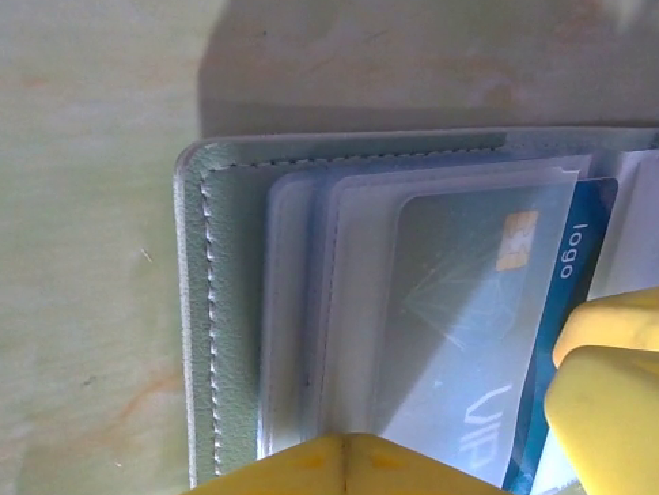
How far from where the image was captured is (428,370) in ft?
0.31

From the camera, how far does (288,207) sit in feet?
0.25

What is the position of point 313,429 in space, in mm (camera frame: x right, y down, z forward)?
(-3, 31, 89)

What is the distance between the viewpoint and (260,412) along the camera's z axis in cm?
8.9

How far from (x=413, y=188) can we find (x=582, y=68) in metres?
0.05

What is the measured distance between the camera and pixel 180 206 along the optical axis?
74 mm

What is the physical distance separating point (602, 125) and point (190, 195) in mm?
86

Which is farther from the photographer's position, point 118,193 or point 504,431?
point 504,431

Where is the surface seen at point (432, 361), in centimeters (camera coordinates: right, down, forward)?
(1.9, 2.1, 9.6)

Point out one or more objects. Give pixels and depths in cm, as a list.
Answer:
- table (41,140): 6.4 cm
- card holder (224,344): 8.3 cm

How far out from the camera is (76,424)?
79mm

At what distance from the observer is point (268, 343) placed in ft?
0.27

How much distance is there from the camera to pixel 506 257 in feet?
0.31

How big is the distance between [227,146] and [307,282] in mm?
23

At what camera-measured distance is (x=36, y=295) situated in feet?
0.23

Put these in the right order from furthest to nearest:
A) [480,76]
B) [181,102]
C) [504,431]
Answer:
1. [504,431]
2. [480,76]
3. [181,102]

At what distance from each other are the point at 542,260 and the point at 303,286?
48 millimetres

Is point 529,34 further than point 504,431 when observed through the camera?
No
